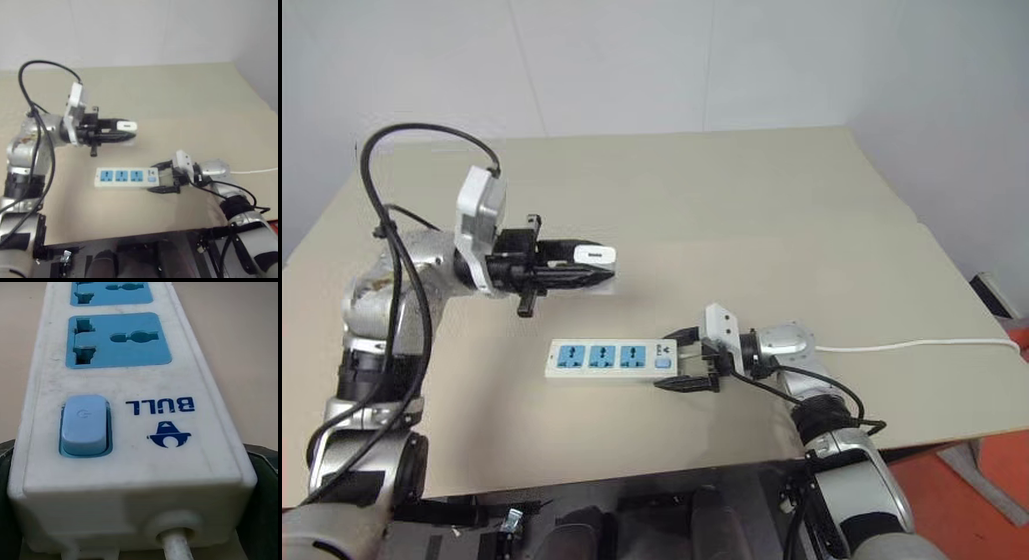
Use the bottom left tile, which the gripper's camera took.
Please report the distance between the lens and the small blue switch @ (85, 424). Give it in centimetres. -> 7.8 cm
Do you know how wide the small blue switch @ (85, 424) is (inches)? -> 0.4 in
